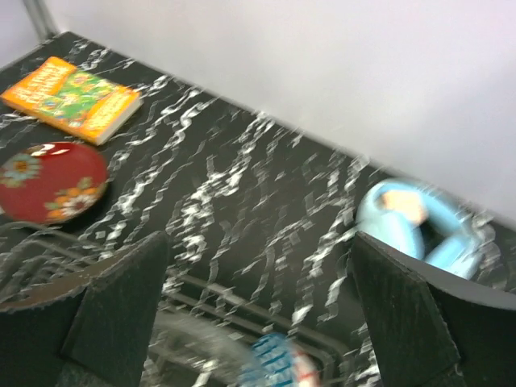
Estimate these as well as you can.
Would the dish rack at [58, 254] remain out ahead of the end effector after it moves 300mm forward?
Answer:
No.
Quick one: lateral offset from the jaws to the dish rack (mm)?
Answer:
Left: 287mm.
